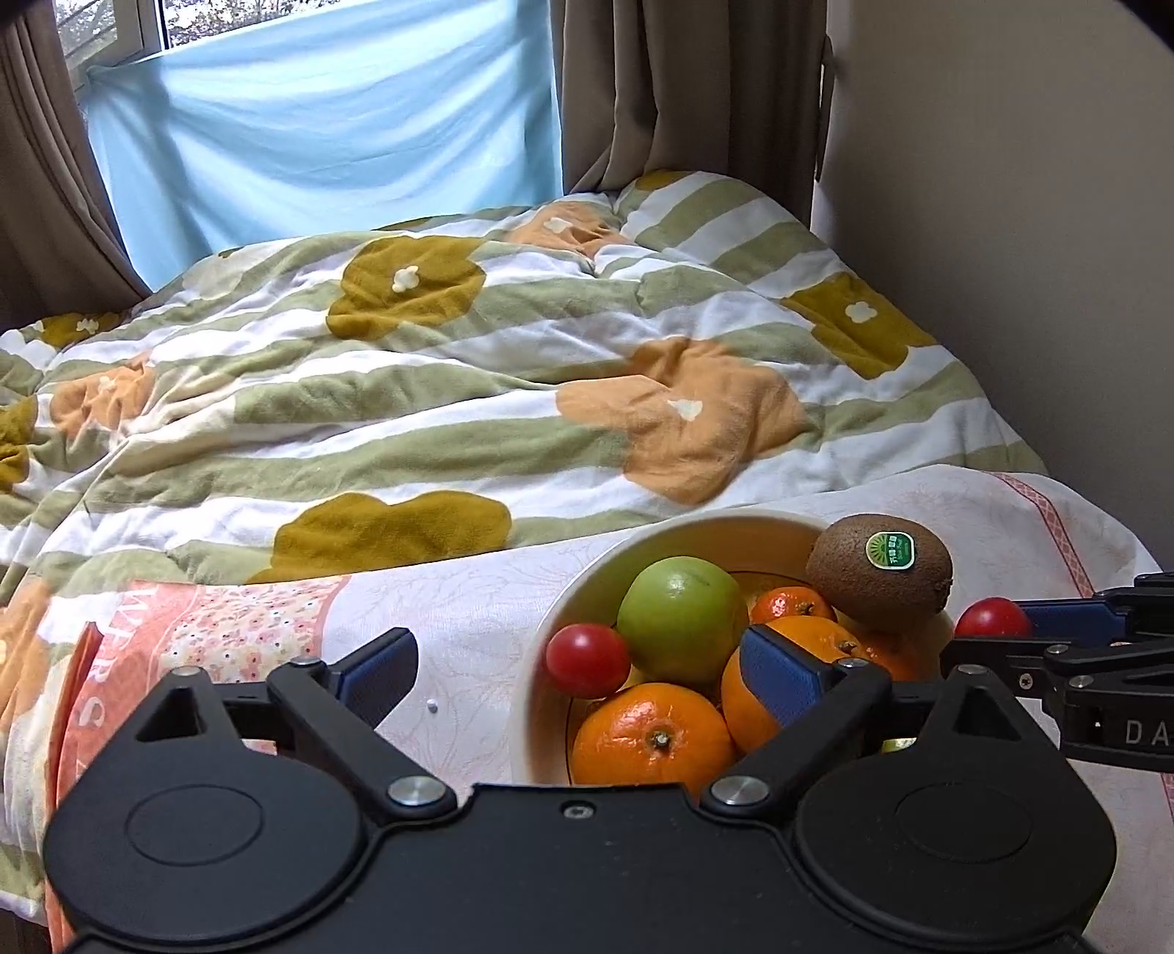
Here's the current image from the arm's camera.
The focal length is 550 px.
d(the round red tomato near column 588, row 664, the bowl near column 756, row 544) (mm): 107
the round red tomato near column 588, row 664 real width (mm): 32
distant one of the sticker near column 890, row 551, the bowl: bowl
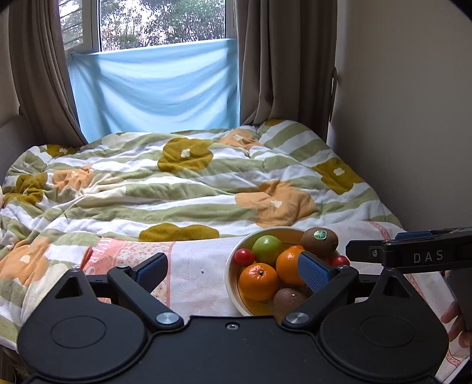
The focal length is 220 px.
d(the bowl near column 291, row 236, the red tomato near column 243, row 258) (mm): 112
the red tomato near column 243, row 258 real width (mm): 32
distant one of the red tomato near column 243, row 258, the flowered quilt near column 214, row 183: flowered quilt
